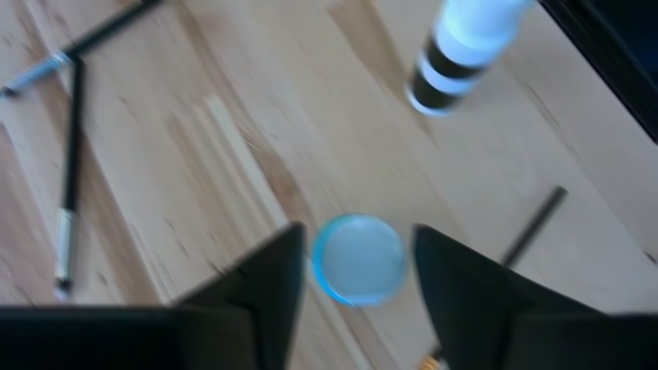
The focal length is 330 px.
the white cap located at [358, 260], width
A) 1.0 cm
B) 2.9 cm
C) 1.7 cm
B
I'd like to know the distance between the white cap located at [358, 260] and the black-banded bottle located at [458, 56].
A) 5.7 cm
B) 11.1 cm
B
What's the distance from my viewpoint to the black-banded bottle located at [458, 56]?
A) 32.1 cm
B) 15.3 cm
B
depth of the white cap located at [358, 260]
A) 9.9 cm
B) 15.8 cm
A
